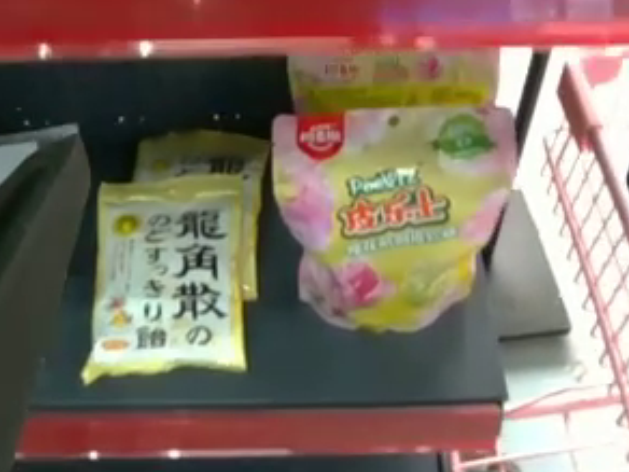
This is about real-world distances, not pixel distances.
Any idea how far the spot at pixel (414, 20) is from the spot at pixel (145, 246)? 16.9 inches
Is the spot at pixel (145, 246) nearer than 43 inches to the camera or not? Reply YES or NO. YES
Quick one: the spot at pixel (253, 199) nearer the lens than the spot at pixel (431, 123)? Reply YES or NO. NO
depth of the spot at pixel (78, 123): 27.9 inches
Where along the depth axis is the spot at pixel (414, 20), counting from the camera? 9.4 inches
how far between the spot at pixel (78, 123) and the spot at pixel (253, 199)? 8.1 inches
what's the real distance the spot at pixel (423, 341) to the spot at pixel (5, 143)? 17.4 inches
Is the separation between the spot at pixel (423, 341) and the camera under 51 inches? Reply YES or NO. YES
